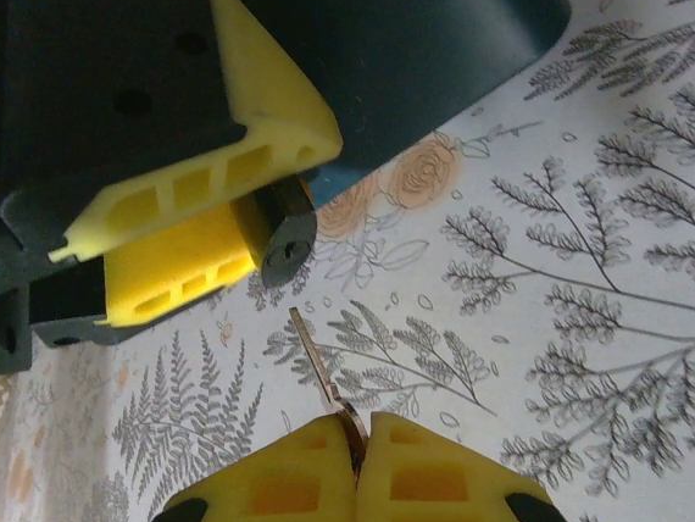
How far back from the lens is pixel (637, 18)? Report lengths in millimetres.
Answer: 129mm.
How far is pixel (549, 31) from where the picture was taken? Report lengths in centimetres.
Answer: 10.7cm.
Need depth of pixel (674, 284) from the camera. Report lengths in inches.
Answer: 4.1in.
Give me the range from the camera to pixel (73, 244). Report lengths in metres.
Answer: 0.082m.
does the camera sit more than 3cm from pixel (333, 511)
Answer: Yep.
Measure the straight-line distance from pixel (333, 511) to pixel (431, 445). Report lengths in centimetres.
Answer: 2.2cm.
